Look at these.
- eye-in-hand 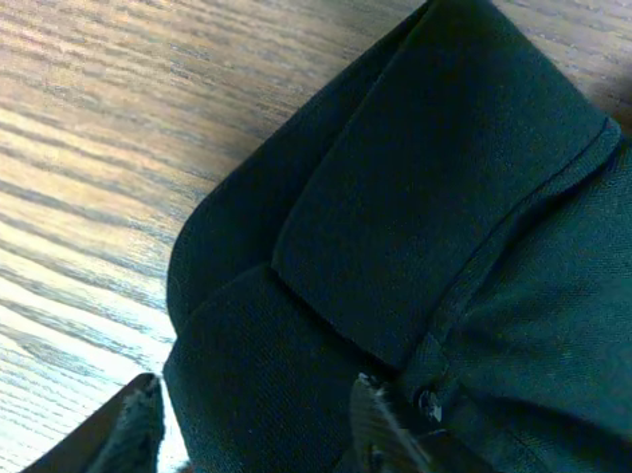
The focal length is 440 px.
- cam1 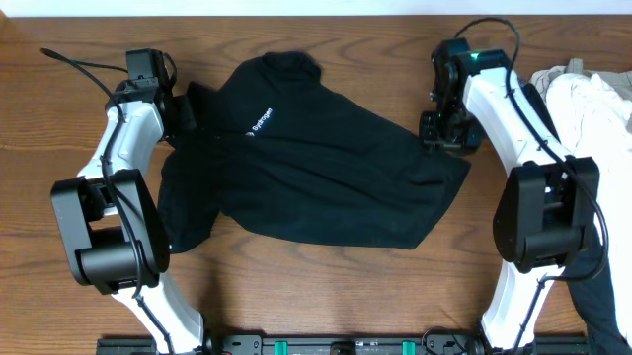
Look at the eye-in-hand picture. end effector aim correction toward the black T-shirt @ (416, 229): Right: 45 millimetres, then up: 21 millimetres.
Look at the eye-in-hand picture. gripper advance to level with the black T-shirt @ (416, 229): 41 millimetres.
